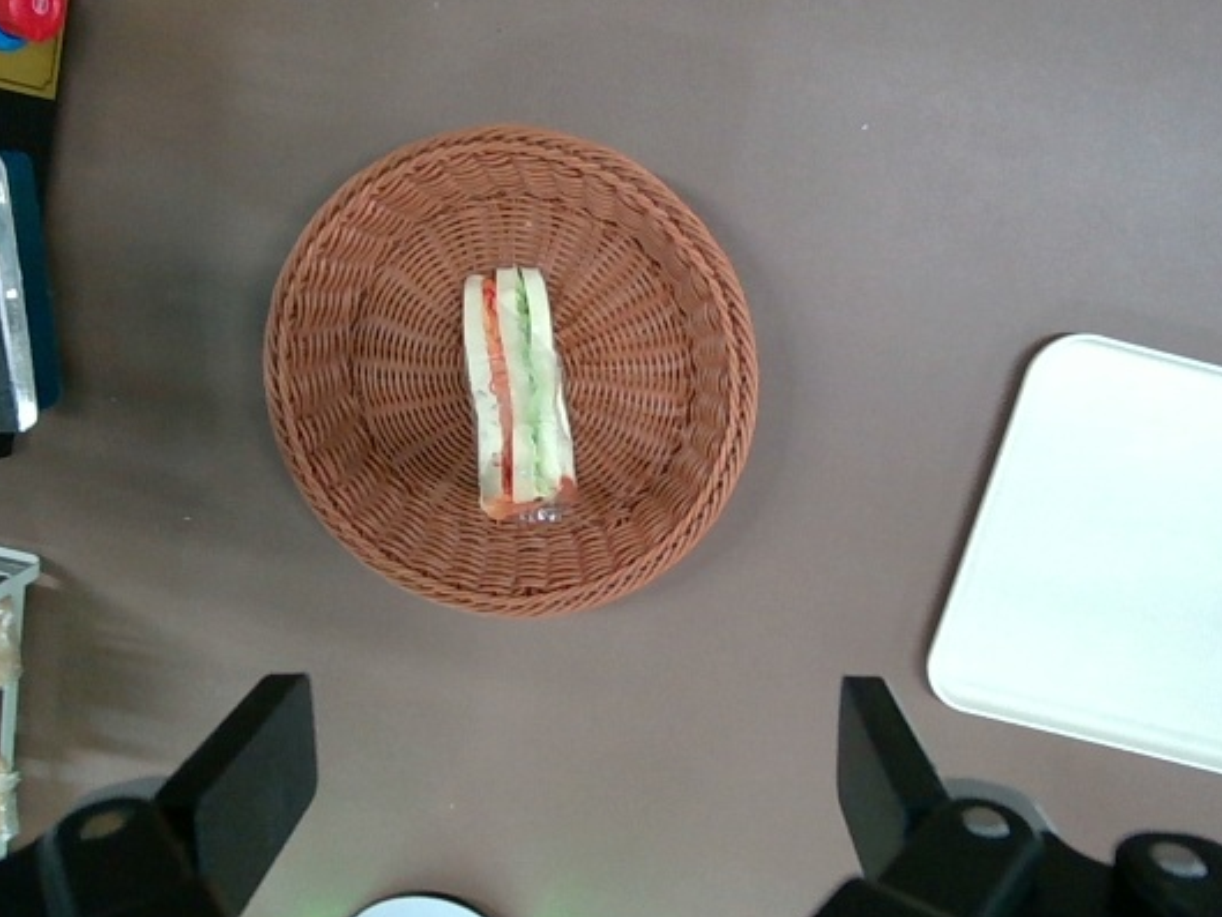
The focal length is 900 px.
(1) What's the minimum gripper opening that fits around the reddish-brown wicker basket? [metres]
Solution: Roughly 0.291m.
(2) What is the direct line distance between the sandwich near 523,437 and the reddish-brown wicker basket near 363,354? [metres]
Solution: About 0.135m.
